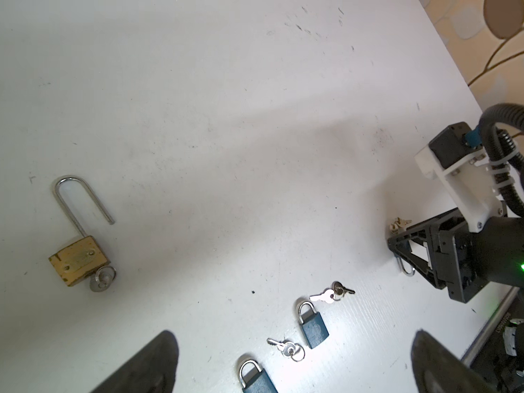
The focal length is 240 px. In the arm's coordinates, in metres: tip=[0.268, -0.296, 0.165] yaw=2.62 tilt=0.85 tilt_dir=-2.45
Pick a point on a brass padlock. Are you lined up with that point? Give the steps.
Brass padlock: at (77, 264)
Where the gripper would land if lowered straight down: (235, 317)
Offset right in the picture ≈ -0.128 m
Offset up in the picture ≈ 0.042 m
Picture right, in the arm's axes = (cos(yaw), sin(yaw)) = (cos(2.62), sin(2.62)) = (-0.867, 0.498)
Picture up, in the arm's axes = (-sin(yaw), cos(yaw)) = (-0.498, -0.867)
Move = offset right * picture right + offset up * picture up = -0.128 * (-0.867, 0.498) + 0.042 * (-0.498, -0.867) = (0.090, -0.100) m
Goal = tip + move = (0.268, -0.296) + (0.090, -0.100) = (0.358, -0.396) m
Distance to move = sqrt(0.090^2 + (-0.100)^2) = 0.135 m
Lined up (within 0.02 m)? 0.135 >= 0.02, so no
